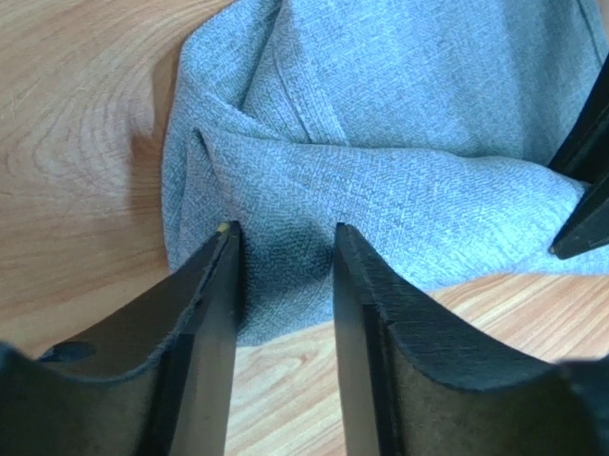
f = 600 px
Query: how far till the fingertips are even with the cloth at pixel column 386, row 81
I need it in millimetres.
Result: approximately 81 mm
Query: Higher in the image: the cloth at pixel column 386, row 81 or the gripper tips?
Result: the cloth at pixel column 386, row 81
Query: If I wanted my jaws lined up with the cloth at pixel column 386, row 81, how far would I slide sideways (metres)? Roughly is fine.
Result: 0.03 m to the right
